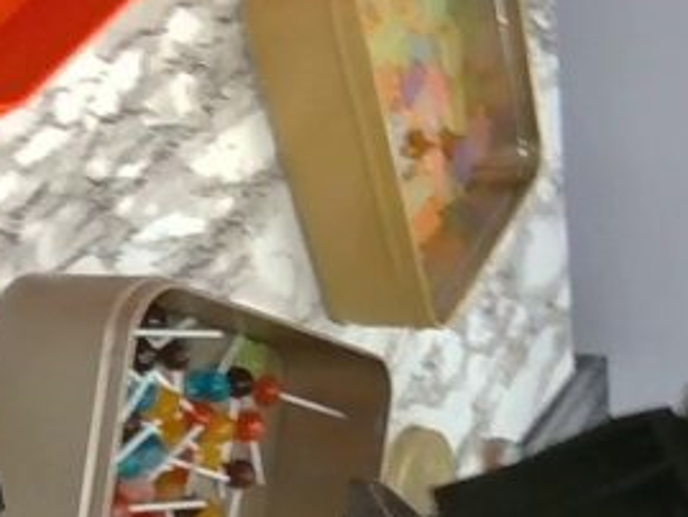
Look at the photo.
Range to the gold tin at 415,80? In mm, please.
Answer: 564 mm
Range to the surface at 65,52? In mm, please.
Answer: 267 mm
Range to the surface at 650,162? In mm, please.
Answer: 869 mm
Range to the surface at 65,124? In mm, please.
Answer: 347 mm
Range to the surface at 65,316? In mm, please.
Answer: 299 mm
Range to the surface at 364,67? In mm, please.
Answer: 427 mm
